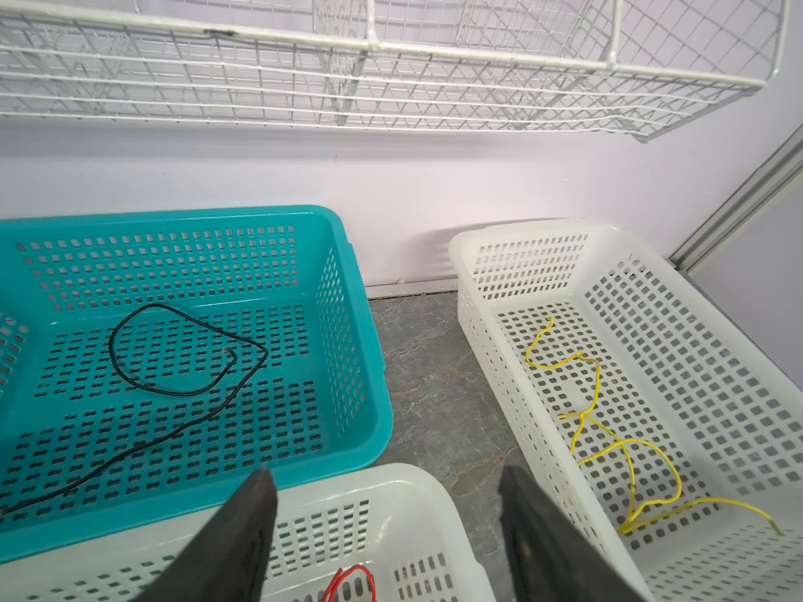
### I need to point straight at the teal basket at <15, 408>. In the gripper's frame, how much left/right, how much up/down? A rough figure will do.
The gripper should go 33 cm left and 13 cm down.

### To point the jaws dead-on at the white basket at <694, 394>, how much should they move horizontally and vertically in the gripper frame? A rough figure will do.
Go 34 cm right and 17 cm down.

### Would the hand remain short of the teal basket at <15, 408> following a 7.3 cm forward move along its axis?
yes

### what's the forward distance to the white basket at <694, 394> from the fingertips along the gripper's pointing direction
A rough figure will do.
About 22 cm, forward only.

